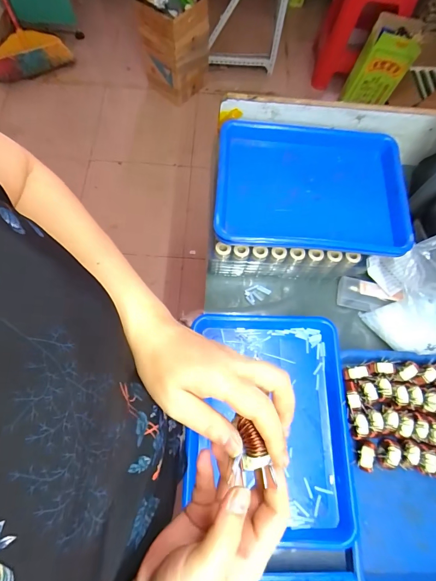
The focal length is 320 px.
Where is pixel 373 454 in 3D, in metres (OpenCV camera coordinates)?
(0.232, 0.245, 0.473)

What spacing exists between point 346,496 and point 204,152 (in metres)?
1.389

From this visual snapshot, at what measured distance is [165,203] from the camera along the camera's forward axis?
153.0 centimetres

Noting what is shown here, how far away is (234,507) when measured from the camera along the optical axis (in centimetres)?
21.7

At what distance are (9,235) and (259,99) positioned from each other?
1.756ft

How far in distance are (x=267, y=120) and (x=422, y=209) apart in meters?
0.325

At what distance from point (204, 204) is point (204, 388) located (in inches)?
52.05

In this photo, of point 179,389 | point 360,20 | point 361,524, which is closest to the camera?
point 179,389

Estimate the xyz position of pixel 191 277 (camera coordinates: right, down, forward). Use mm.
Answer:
(-114, -55, 1368)

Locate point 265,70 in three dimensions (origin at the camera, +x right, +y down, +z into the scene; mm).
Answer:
(238, -1099, 1582)

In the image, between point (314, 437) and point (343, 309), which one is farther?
point (343, 309)

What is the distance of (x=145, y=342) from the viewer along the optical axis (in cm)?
25.3

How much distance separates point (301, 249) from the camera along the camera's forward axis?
552mm

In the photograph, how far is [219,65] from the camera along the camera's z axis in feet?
5.102

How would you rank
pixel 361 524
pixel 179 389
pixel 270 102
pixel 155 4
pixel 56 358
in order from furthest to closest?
pixel 155 4 → pixel 270 102 → pixel 361 524 → pixel 179 389 → pixel 56 358

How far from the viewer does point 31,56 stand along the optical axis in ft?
5.205

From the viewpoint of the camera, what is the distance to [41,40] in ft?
5.060

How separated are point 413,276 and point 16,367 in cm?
52.6

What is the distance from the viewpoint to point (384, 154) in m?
0.574

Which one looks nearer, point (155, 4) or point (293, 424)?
point (293, 424)

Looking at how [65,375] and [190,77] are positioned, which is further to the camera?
[190,77]

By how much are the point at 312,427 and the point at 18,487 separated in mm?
456

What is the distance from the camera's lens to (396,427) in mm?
478
